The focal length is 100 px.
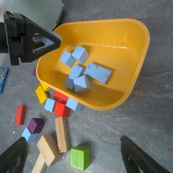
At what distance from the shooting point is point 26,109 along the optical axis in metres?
0.325

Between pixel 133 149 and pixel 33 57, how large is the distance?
7.49 inches

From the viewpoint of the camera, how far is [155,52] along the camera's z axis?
21.7cm

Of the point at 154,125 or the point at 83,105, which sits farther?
the point at 83,105

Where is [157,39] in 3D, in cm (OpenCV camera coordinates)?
(14.4, -9.1, 22.3)

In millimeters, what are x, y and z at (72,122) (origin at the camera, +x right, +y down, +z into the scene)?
(-36, 86, 243)

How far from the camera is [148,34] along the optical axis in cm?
16.4

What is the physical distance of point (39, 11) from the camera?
0.298 meters

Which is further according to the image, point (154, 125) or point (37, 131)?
point (37, 131)

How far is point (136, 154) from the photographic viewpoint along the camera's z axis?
7.8 centimetres

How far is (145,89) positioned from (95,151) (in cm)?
15.3

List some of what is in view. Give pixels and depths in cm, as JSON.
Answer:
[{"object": "yellow tub", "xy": [146, 45], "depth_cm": 16.1}]

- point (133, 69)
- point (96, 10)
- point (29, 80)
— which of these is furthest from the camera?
point (29, 80)

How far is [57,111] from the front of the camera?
235 mm

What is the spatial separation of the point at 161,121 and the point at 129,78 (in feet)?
0.287

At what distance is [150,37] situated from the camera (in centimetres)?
22.9

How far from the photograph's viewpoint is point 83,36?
0.267m

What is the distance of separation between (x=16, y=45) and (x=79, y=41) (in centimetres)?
18.9
